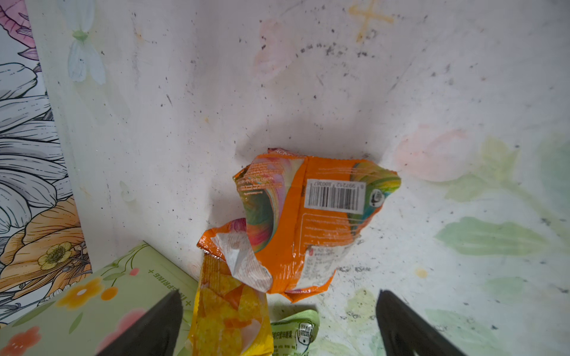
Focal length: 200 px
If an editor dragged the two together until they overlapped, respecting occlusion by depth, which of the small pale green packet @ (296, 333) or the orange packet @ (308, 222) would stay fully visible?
the orange packet

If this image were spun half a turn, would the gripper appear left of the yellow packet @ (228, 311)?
yes

